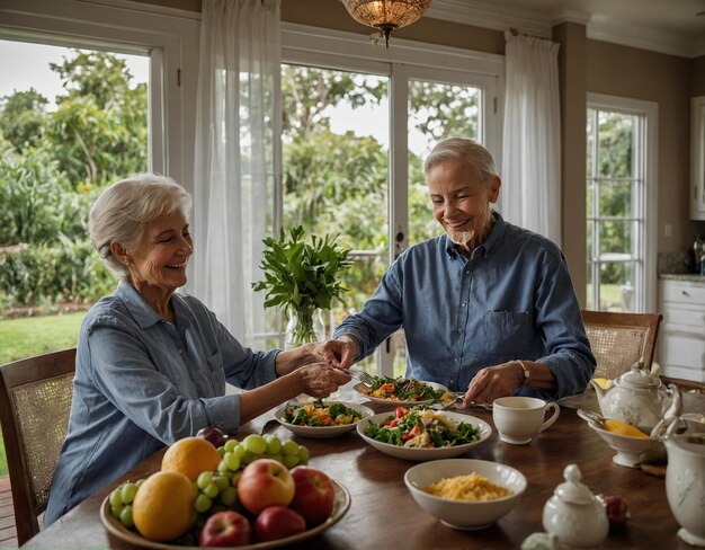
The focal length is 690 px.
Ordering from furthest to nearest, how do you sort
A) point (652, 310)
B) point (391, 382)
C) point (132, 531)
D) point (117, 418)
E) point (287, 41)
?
point (652, 310) → point (287, 41) → point (391, 382) → point (117, 418) → point (132, 531)

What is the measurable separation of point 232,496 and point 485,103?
408cm

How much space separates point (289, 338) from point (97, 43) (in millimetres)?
1925

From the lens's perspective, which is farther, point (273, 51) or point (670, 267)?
point (670, 267)

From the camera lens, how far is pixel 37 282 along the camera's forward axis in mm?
3428

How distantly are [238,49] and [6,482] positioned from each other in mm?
2506

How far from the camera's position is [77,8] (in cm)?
323

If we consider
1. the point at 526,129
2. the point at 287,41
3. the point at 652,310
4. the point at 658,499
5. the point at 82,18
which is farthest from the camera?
the point at 652,310

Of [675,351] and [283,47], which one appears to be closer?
[283,47]

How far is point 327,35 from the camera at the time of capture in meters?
3.96

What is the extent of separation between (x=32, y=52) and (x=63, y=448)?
7.55ft

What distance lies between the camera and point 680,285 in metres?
5.41

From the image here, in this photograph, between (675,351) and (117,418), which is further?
(675,351)

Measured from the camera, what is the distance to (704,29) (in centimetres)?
535

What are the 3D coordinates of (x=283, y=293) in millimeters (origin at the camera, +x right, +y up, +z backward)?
(-251, -67, -2500)

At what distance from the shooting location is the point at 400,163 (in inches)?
170

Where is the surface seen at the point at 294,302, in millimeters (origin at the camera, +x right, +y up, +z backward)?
(-207, -98, -2463)

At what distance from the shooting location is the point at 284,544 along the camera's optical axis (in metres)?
0.98

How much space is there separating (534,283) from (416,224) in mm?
2814

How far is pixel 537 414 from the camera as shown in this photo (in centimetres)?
152

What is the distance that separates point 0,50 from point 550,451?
3004 mm

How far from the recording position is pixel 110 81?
3.46 meters

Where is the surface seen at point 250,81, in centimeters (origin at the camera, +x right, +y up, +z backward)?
(-53, 101, -362)
